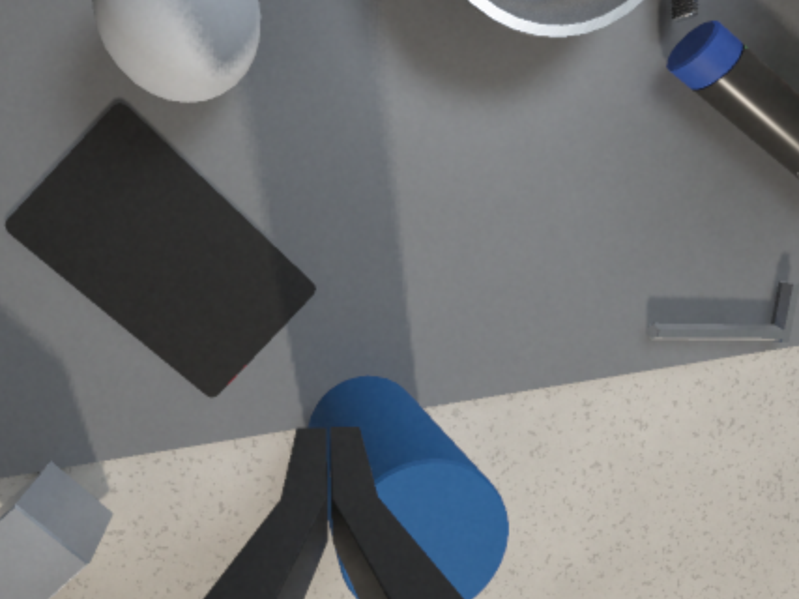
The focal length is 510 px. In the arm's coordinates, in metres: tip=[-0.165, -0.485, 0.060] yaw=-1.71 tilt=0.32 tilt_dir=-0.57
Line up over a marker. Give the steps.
Marker: at (747, 96)
Where the gripper would land: (297, 358)
Offset right in the image ≈ 0.154 m
Offset up in the image ≈ 0.087 m
Image right, in the arm's axes = (cos(yaw), sin(yaw)) = (cos(-1.71), sin(-1.71)) = (-0.139, -0.990)
Image up, in the arm's axes = (-sin(yaw), cos(yaw)) = (0.990, -0.139)
Move = offset right × image right + offset up × image up = 0.154 × (-0.139, -0.990) + 0.087 × (0.990, -0.139) = (0.065, -0.165) m
Goal = tip + move = (-0.165, -0.485) + (0.065, -0.165) = (-0.100, -0.650) m
Distance to move = √(0.065² + (-0.165)²) = 0.177 m
Lined up before moving (within 0.02 m)? 0.177 ≥ 0.02, so no
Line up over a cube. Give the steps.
Cube: at (32, 545)
Where the gripper would land: (297, 358)
Offset right in the image ≈ -0.081 m
Offset up in the image ≈ -0.045 m
Image right, in the arm's axes = (cos(yaw), sin(yaw)) = (cos(-1.71), sin(-1.71)) = (-0.139, -0.990)
Image up, in the arm's axes = (-sin(yaw), cos(yaw)) = (0.990, -0.139)
Move = offset right × image right + offset up × image up = -0.081 × (-0.139, -0.990) + (-0.045) × (0.990, -0.139) = (-0.033, 0.086) m
Goal = tip + move = (-0.165, -0.485) + (-0.033, 0.086) = (-0.198, -0.399) m
Distance to move = √((-0.033)² + 0.086²) = 0.092 m
Lined up before moving (within 0.02 m)? 0.092 ≥ 0.02, so no
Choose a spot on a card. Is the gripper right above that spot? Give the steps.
Card: at (161, 251)
Where the gripper would land: (297, 358)
Offset right in the image ≈ -0.044 m
Offset up in the image ≈ 0.038 m
Image right, in the arm's axes = (cos(yaw), sin(yaw)) = (cos(-1.71), sin(-1.71)) = (-0.139, -0.990)
Image up, in the arm's axes = (-sin(yaw), cos(yaw)) = (0.990, -0.139)
Move = offset right × image right + offset up × image up = -0.044 × (-0.139, -0.990) + 0.038 × (0.990, -0.139) = (0.044, 0.038) m
Goal = tip + move = (-0.165, -0.485) + (0.044, 0.038) = (-0.121, -0.447) m
Distance to move = √(0.044² + 0.038²) = 0.058 m
Lined up (within 0.02 m)? 0.058 ≥ 0.02, so no
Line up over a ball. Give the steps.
Ball: at (178, 21)
Where the gripper would land: (297, 358)
Offset right in the image ≈ -0.029 m
Offset up in the image ≈ 0.094 m
Image right, in the arm's axes = (cos(yaw), sin(yaw)) = (cos(-1.71), sin(-1.71)) = (-0.139, -0.990)
Image up, in the arm's axes = (-sin(yaw), cos(yaw)) = (0.990, -0.139)
Move = offset right × image right + offset up × image up = -0.029 × (-0.139, -0.990) + 0.094 × (0.990, -0.139) = (0.097, 0.016) m
Goal = tip + move = (-0.165, -0.485) + (0.097, 0.016) = (-0.068, -0.469) m
Distance to move = √(0.097² + 0.016²) = 0.098 m
Lined up before moving (within 0.02 m)? 0.098 ≥ 0.02, so no
